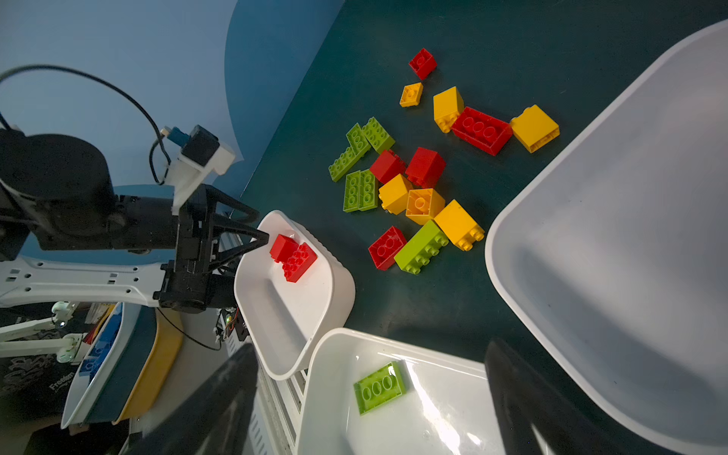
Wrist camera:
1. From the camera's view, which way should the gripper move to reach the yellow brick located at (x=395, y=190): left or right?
right
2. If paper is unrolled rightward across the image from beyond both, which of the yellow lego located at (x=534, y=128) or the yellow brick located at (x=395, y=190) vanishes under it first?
the yellow brick
